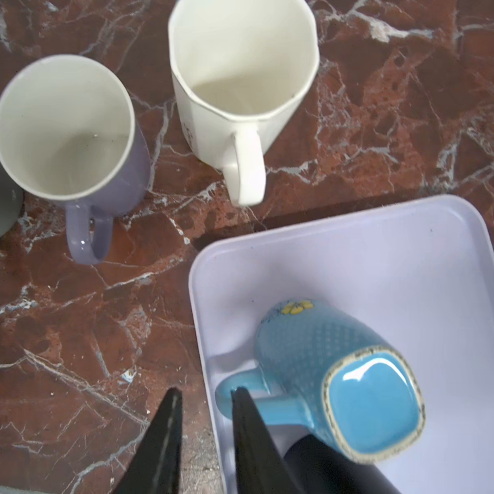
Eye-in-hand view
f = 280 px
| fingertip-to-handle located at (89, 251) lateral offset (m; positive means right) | -0.08 |
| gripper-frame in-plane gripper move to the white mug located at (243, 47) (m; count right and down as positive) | [+0.03, -0.12] |
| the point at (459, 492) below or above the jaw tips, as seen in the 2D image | below |
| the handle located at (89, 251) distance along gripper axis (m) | 0.10 |
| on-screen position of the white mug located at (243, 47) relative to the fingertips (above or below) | above |
